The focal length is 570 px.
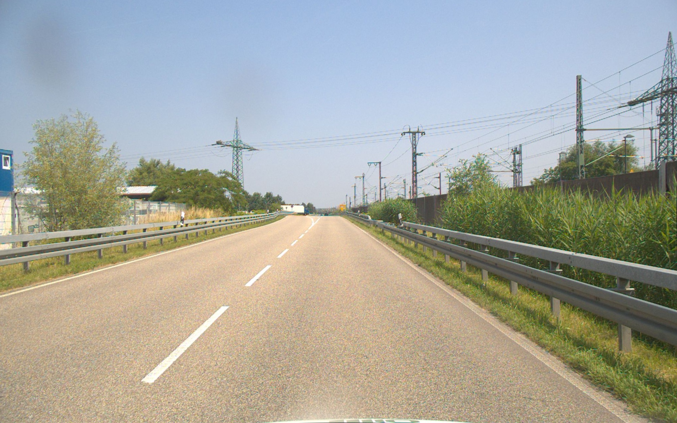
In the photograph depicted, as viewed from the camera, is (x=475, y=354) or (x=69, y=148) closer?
(x=475, y=354)

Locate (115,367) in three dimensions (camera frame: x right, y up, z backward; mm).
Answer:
(-2209, -1463, -5496)

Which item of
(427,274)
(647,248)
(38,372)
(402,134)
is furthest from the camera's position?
(402,134)

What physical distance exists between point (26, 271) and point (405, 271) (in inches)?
339

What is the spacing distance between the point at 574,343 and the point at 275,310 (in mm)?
4299

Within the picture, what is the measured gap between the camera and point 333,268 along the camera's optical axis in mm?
14492

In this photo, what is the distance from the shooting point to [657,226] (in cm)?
853

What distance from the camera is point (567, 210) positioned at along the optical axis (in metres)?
11.8

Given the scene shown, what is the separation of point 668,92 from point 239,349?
85560 millimetres

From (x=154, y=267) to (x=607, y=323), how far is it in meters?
10.8

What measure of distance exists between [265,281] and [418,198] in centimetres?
4536

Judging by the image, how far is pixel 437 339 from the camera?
676 cm

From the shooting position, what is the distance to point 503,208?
50.2 ft

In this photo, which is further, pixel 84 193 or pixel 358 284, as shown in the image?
pixel 84 193

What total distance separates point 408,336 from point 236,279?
6.10 metres

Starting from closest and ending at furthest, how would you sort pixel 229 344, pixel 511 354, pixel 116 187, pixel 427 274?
1. pixel 511 354
2. pixel 229 344
3. pixel 427 274
4. pixel 116 187

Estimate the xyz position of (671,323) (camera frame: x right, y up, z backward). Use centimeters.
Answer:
(297, -100, -516)

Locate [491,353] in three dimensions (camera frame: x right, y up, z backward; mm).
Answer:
(1588, -1492, -6149)

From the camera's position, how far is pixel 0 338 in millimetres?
6651

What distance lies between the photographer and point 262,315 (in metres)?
8.09

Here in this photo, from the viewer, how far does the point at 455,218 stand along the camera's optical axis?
21.9m

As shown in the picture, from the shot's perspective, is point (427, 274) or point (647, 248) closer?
point (647, 248)

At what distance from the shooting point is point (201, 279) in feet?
39.8
